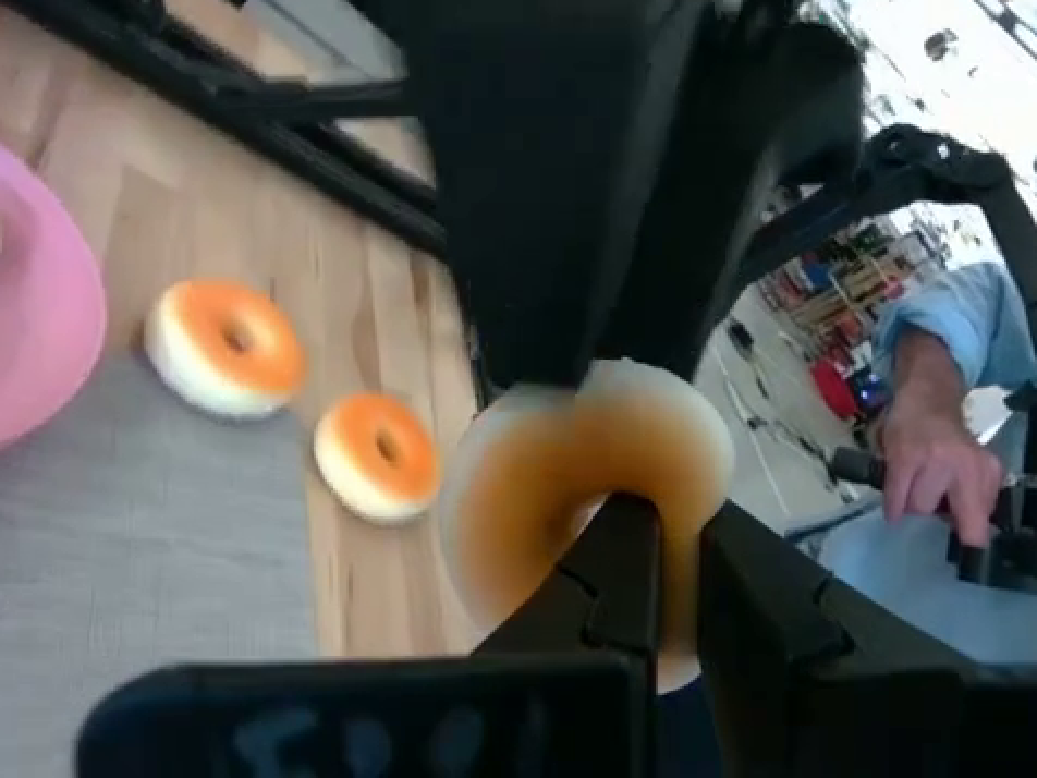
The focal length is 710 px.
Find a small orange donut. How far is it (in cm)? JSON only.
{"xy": [375, 447], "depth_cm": 43.6}
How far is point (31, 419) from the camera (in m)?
0.289
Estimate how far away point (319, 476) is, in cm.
43.4
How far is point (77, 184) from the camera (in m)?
0.394
